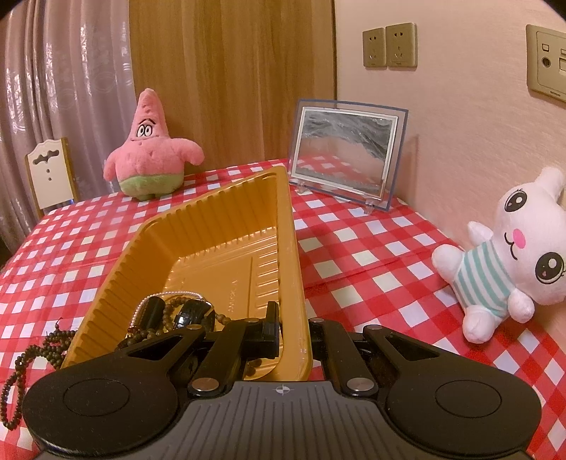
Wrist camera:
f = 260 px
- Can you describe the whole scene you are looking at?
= I see a table with a red and white checkered cloth, with a large tan bin in the middle holding some dark items and a string of beads. A pink starfish plush sits at the back, a white plush in a striped outfit is on the right, and a clear framed panel stands behind the bin. My black gripper is at the bottom of the view, and there are wooden panels, a curtain and wall outlets in the background.
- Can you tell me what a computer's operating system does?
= An operating system manages the computer's hardware and lets other programs run on it.
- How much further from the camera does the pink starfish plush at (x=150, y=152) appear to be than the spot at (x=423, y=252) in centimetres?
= 13.3
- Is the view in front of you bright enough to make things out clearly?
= Yes, the scene is evenly and brightly lit, and objects are easy to make out.
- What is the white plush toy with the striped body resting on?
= The red and white checkered tablecloth
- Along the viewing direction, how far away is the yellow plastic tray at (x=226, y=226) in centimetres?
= 27.9
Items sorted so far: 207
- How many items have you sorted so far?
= I have sorted 207 items so far.
